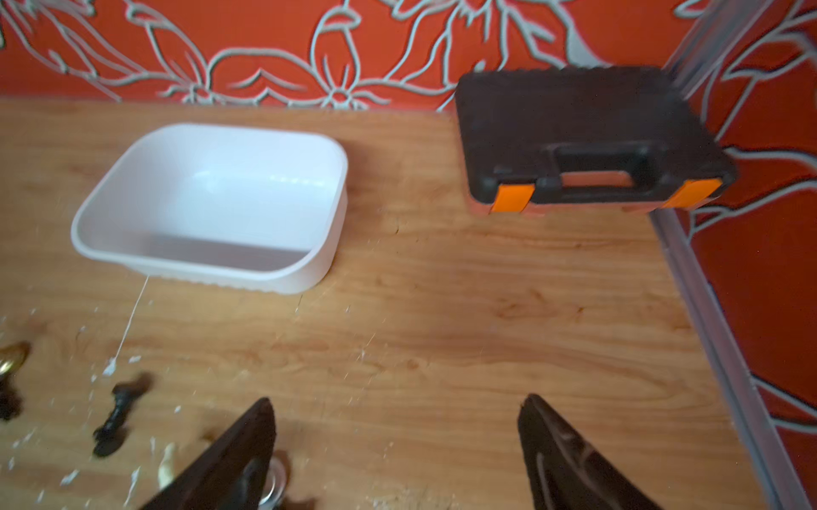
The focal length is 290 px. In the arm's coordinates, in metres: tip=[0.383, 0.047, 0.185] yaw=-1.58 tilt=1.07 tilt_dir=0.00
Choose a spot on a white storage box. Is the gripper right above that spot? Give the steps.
White storage box: at (217, 204)
Spot straight below the gripper: (404, 440)
Gap right in the image ≈ -0.229 m
Gap up in the image ≈ 0.229 m
Image right, in the arm's axes = (cos(yaw), sin(yaw)) = (cos(-1.58), sin(-1.58)) = (-0.009, -1.000)
Image up, in the arm's axes = (-sin(yaw), cos(yaw)) = (1.000, -0.009)
Move = gap right * image right + gap up * image up = -0.229 * (-0.009, -1.000) + 0.229 * (1.000, -0.009) = (0.231, 0.227) m
Goal = tip + move = (0.383, 0.047) + (0.231, 0.227) = (0.614, 0.274) m
Distance to move = sqrt(0.231^2 + 0.227^2) = 0.324 m
Lined up (within 0.02 m)? 0.324 >= 0.02, so no
